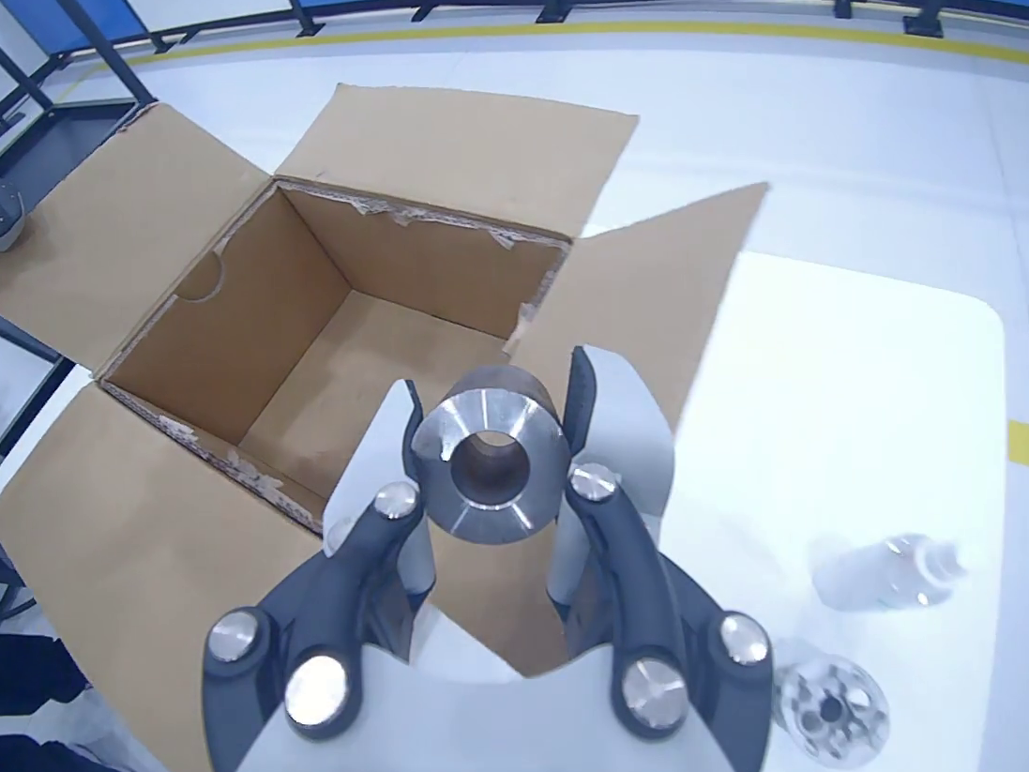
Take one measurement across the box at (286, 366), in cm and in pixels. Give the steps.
Actual size ≈ 49.3 cm
Opposite edges: (27, 581), (598, 109)
Apparent size = sqrt((598 - 27)^2 + (581 - 109)^2) = 741 px
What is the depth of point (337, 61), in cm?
227.4
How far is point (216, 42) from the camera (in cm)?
277.8
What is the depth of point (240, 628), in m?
0.07
